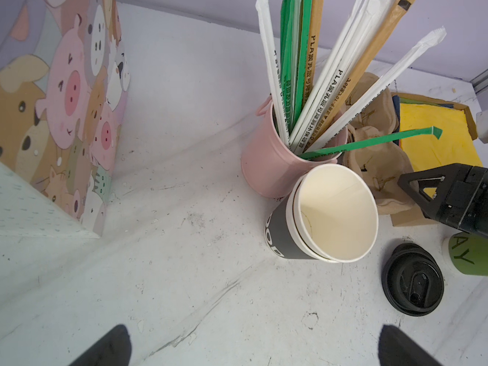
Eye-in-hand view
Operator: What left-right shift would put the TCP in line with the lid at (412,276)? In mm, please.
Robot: Looks like 222mm to the right.
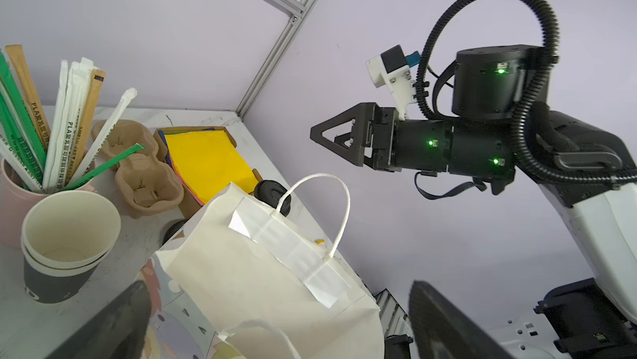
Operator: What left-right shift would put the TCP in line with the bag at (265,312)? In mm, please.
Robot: Looks like 24mm to the left.
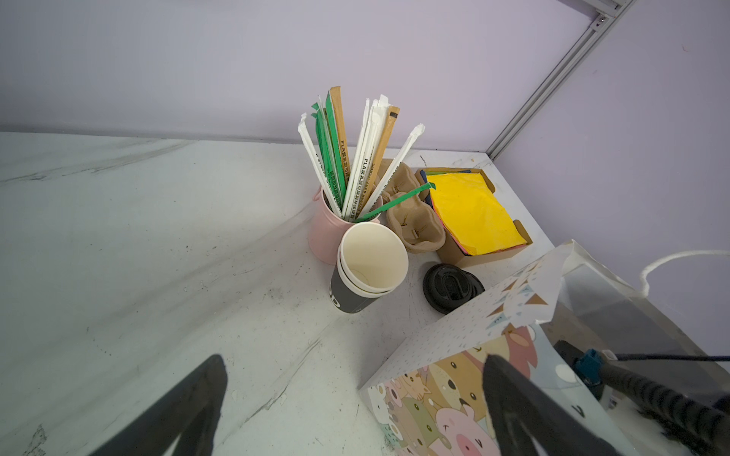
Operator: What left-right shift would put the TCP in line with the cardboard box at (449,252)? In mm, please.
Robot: Looks like 173mm to the right.
